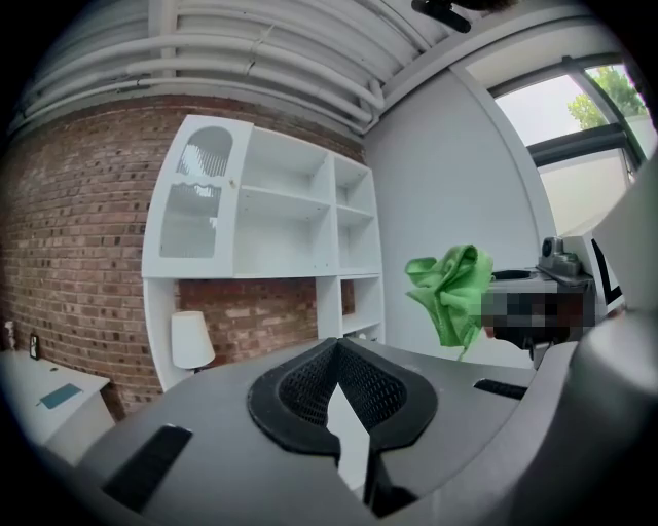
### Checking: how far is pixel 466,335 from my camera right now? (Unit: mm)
100 mm

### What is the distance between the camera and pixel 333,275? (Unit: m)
0.683 m

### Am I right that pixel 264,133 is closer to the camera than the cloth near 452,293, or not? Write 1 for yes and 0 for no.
0

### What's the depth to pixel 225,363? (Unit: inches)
24.8 in

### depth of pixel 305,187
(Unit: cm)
88.5 cm

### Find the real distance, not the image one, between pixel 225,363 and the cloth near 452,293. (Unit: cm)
97.2 cm

